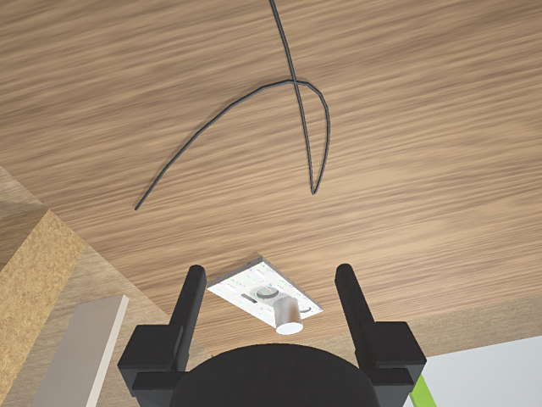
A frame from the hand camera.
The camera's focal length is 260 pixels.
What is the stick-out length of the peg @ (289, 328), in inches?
1.7 in
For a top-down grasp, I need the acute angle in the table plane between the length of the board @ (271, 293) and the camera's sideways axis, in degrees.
57 deg
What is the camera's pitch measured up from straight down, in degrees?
42 deg
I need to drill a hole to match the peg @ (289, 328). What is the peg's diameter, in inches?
1.7 in
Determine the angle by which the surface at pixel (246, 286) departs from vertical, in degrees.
90 deg
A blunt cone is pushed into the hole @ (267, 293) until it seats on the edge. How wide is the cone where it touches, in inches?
1.4 in
